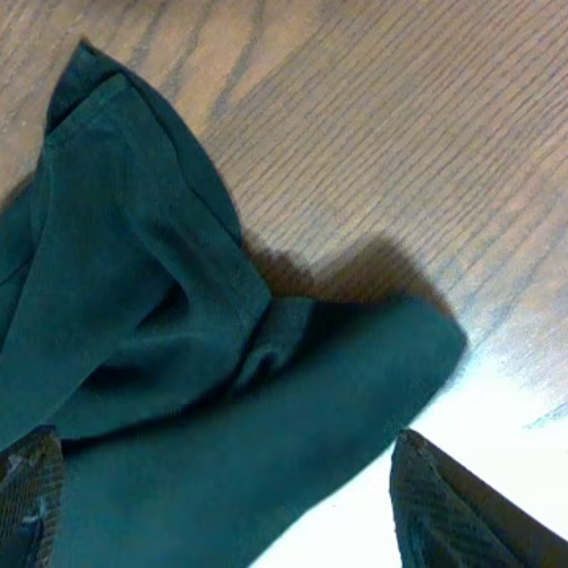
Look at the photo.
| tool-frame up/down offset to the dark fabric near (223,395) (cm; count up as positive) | -8.3 |
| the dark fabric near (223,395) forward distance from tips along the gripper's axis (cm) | 13.3 |
